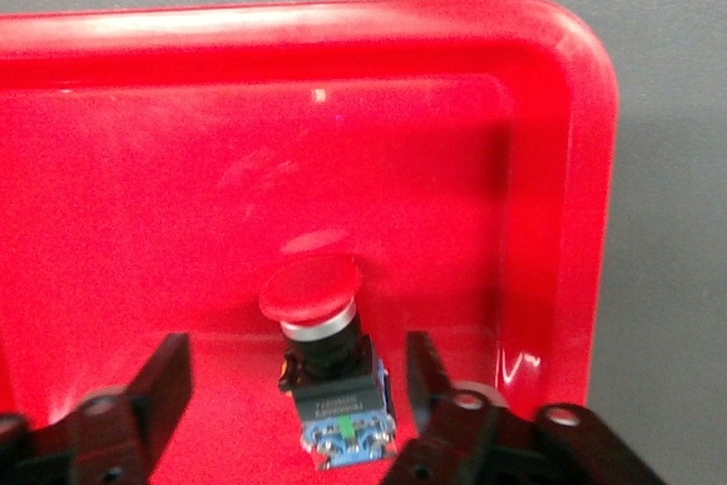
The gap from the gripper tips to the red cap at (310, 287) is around 3cm.
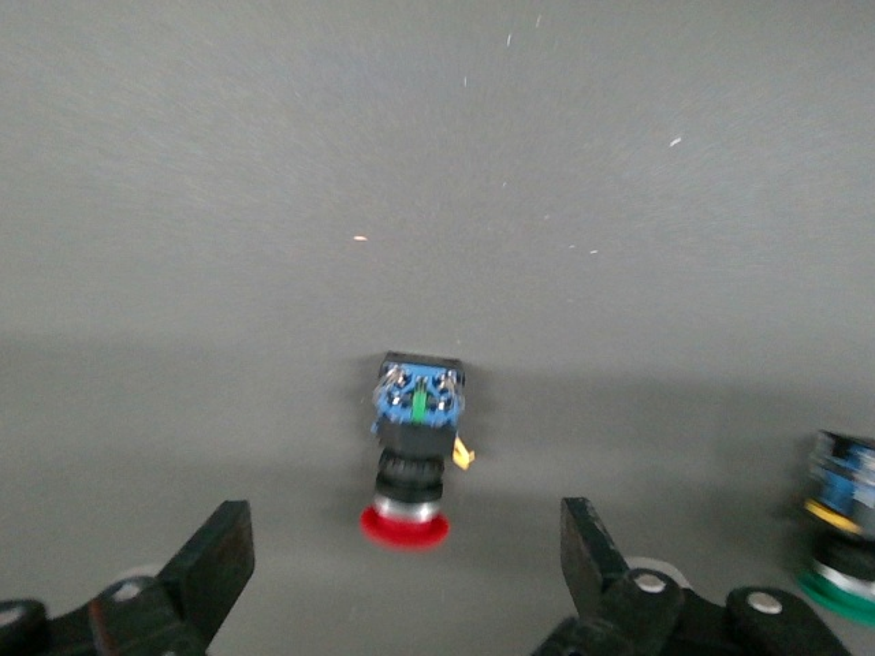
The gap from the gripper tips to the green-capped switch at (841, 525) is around 20cm.
